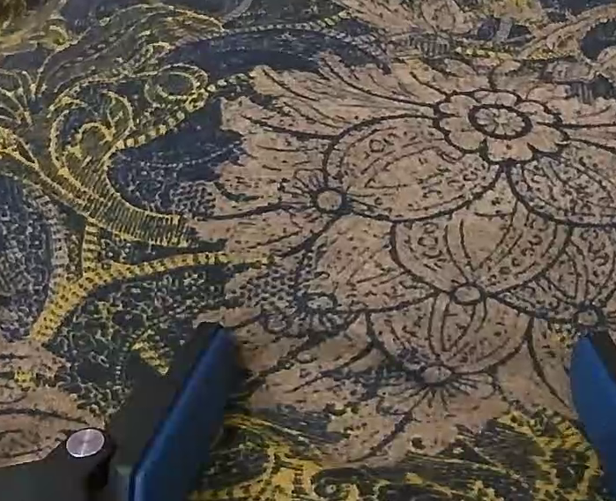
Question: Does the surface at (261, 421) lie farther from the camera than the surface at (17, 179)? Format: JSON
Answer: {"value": false}

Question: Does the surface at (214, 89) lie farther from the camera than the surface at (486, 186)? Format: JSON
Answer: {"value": true}

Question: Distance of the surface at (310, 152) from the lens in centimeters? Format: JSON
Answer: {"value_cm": 13.7}

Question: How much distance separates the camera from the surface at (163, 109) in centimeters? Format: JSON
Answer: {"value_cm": 14.8}

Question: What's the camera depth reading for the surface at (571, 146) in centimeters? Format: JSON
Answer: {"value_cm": 13.7}

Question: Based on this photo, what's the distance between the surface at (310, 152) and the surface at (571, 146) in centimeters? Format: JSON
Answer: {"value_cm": 7.3}

